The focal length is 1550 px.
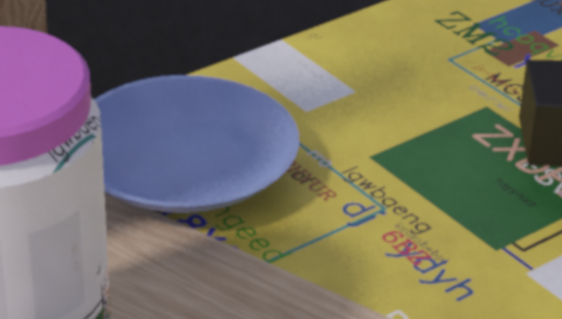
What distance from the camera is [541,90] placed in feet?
2.394

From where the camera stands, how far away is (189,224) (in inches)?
27.40

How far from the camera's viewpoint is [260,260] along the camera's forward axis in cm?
67.6

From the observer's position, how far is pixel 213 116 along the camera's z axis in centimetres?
75.3

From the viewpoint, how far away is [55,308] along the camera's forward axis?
21.84 inches

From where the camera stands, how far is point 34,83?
1.743ft

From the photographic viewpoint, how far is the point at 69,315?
1.842 feet

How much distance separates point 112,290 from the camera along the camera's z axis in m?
0.657

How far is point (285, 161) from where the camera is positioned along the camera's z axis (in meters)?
0.702
